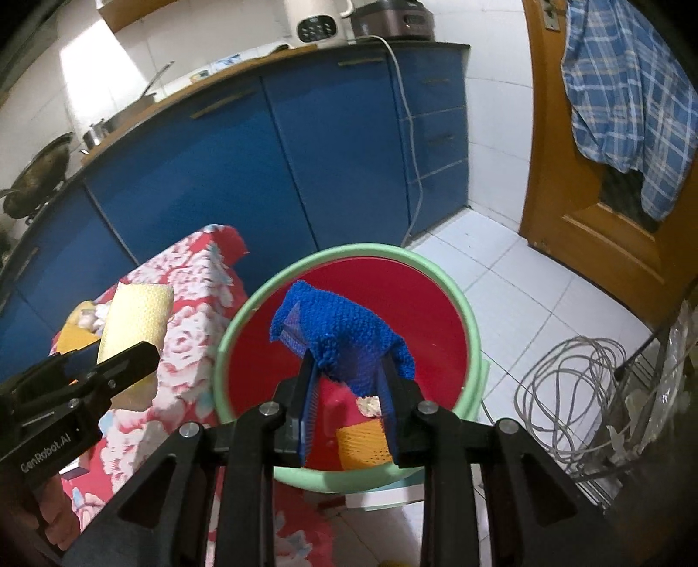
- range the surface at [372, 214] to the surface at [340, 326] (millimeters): 811
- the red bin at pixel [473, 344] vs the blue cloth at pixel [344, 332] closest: blue cloth
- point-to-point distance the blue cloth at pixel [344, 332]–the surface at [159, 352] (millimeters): 122
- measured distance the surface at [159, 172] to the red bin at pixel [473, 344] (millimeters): 652
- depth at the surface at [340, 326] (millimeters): 107
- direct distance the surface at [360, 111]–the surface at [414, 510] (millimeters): 1047
